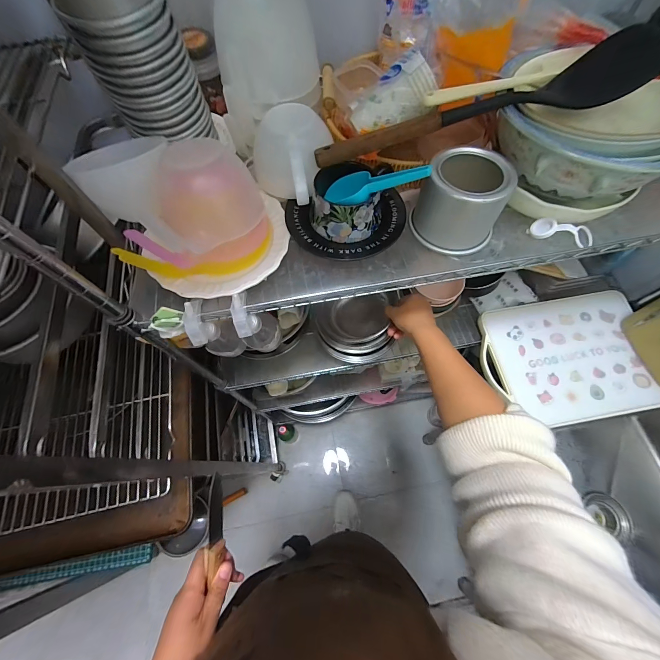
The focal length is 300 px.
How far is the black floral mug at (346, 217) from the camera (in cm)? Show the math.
Opposite edges: (350, 162), (350, 244)
Real span ≈ 10.6 cm
Apparent span = 244 - 162 = 82 px
Distance from the camera = focal length × real span / apparent span = 300 × 10.6 / 82 = 38.8 cm
